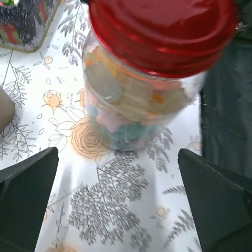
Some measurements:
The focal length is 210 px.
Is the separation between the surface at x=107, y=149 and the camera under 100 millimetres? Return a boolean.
false
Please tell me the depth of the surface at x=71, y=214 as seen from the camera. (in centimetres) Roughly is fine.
17 centimetres from the camera.
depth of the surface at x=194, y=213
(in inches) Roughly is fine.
5 inches.
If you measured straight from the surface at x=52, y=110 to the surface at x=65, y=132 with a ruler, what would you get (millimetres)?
I get 27 millimetres.
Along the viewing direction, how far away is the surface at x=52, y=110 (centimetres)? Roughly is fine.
Its depth is about 20 centimetres.
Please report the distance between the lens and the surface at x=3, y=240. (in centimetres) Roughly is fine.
It's roughly 8 centimetres from the lens.
